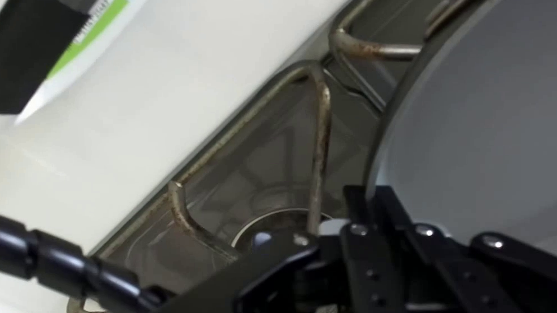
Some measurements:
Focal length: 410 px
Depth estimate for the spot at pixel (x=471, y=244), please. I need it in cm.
11.8 centimeters
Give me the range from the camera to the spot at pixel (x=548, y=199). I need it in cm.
18.2 centimeters
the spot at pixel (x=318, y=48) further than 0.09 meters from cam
yes
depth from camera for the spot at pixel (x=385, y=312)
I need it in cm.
8.2 centimeters
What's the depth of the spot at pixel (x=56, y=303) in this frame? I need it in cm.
27.9 centimeters
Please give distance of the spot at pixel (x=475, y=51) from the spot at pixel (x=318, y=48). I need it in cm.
8.7 centimeters
